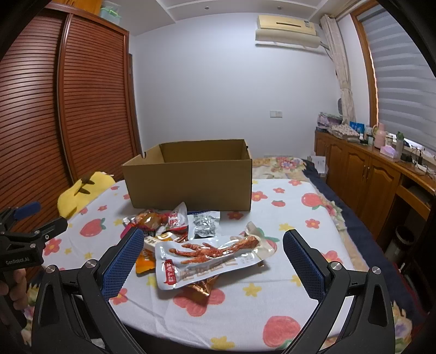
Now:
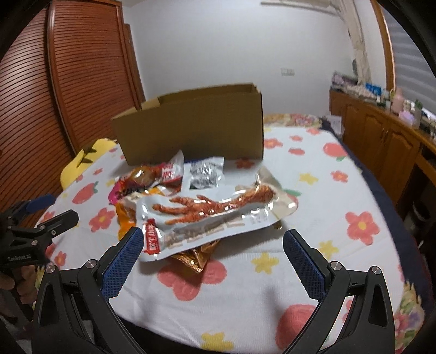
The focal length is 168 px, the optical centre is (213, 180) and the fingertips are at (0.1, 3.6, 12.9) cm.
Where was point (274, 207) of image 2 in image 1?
[258, 251]
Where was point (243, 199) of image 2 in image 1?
[236, 246]
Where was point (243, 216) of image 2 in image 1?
[235, 258]
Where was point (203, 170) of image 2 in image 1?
[204, 222]
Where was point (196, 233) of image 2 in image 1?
[203, 270]
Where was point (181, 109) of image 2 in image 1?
[186, 169]
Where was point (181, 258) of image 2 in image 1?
[194, 287]
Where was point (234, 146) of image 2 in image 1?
[227, 201]
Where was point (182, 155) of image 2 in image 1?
[185, 206]
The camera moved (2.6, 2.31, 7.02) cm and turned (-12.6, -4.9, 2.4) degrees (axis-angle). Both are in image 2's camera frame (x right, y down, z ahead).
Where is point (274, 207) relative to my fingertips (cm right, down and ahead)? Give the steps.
Match in image 1: (258, 251)
Lens distortion: small
Corrected for the turn = (258, 251) rotated by (12.6, 4.9, -2.4) degrees = (273, 210)
Parallax in y = 210 - 207 = 3 px, too small to triangulate
Depth ~ 17.0 cm
Right of the camera ~ 6.5 cm
Down from the camera ~ 2.9 cm
From the fingertips = (right, down, depth) - fingertips = (6.5, 2.9, 17.0) - (0.1, 3.6, 12.9) = (6.4, -0.7, 4.1) cm
Between the fingers? no
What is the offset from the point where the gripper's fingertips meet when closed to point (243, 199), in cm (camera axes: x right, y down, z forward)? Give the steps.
Match in image 1: (236, 246)
Lens distortion: small
Corrected for the turn = (236, 246) rotated by (12.6, 4.9, -2.4) degrees = (251, 206)
Parallax in x = 251 - 243 = 8 px, too small to triangulate
Depth ~ 16.9 cm
Right of the camera = (x - centre x) * depth / focal length = (243 - 213) * 16.9 / 168 = 3.0 cm
Down from the camera = (y - centre y) * depth / focal length = (199 - 180) * 16.9 / 168 = 1.9 cm
From the fingertips = (right, down, depth) - fingertips = (3.0, 1.9, 16.9) - (0.1, 3.6, 12.9) = (2.9, -1.7, 4.0) cm
Between the fingers? no
